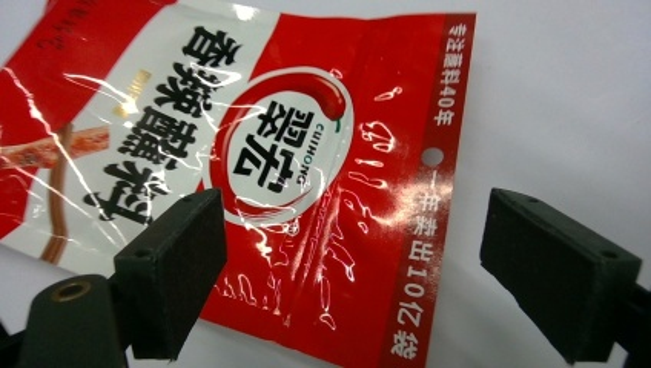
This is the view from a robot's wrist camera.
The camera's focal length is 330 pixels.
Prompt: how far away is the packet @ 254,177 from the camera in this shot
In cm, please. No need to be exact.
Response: 14 cm.

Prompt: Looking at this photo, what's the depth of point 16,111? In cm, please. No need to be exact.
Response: 14 cm.

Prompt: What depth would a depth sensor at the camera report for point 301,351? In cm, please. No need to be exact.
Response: 11 cm.

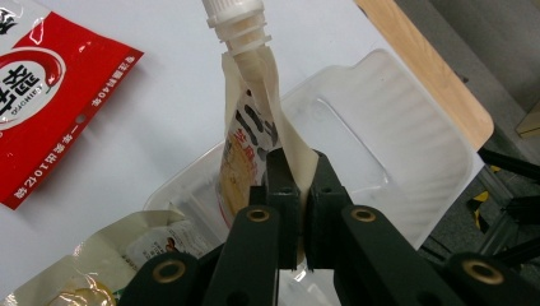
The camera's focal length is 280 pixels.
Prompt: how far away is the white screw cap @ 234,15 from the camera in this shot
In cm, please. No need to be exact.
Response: 8 cm.

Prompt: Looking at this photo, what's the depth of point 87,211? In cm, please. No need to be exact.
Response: 22 cm.

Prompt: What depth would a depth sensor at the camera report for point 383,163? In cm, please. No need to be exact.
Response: 30 cm.

